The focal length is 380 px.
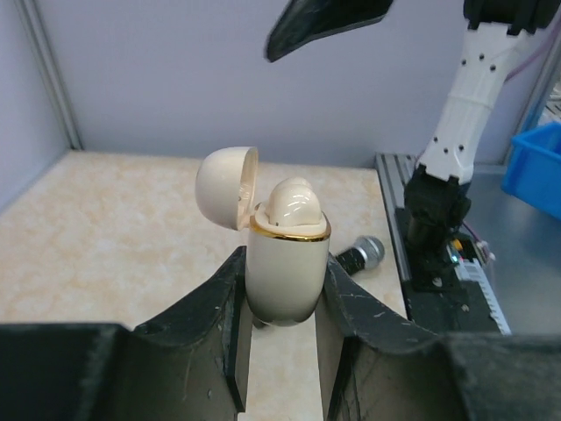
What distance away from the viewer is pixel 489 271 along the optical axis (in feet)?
1.940

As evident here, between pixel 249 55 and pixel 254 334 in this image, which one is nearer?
pixel 254 334

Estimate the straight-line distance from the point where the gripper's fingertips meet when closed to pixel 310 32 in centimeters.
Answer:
10.7

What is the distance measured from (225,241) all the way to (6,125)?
49.8cm

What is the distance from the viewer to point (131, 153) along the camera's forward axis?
93.7 cm

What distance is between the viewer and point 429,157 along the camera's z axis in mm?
526

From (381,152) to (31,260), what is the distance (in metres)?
0.728

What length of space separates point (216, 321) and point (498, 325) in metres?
0.540

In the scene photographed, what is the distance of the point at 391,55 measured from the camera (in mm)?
752

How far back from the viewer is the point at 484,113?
1.564 feet

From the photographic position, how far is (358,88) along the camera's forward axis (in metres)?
0.799

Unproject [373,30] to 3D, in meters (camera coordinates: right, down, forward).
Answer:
(0.180, -0.348, 0.727)

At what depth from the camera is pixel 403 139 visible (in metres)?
0.860

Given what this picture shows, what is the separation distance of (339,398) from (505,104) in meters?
0.893

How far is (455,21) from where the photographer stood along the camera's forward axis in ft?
2.322

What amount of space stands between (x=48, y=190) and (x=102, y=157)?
5.90 inches

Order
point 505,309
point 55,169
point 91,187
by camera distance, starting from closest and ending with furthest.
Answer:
point 505,309 → point 91,187 → point 55,169

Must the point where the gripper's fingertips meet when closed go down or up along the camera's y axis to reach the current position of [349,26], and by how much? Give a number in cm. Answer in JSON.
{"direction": "up", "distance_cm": 11.2}

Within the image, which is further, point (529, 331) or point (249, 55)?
point (249, 55)

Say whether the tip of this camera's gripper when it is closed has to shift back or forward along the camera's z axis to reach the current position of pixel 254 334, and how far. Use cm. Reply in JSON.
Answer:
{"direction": "forward", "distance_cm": 34.7}

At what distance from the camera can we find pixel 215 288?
0.100 meters

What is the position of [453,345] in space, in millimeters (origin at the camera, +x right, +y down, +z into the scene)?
(15, 12, 32)

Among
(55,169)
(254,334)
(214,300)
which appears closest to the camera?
(214,300)

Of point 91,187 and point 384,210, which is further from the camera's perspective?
point 91,187

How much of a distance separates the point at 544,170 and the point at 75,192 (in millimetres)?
891

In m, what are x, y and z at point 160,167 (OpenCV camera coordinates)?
(-0.263, -0.095, 0.832)

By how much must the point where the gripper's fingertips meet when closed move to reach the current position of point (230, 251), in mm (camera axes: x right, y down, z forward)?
(-82, 48, 475)
